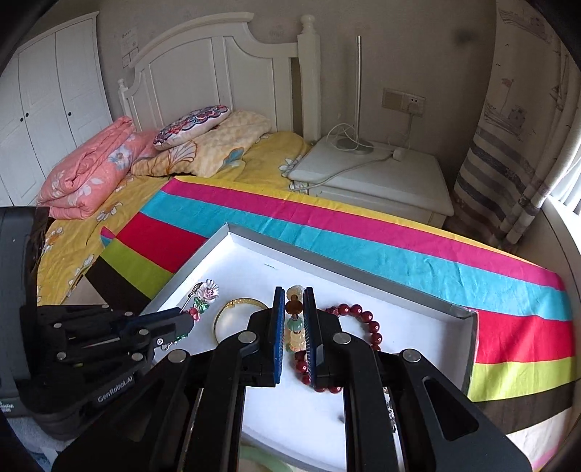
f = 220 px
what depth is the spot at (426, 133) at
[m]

The spot at (426, 133) sits about 0.746m away.

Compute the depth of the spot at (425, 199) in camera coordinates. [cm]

57.3cm or so.

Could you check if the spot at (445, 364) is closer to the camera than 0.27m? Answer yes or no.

yes

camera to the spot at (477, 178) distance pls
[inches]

Looks like 19.3in.

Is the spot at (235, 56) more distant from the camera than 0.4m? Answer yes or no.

yes

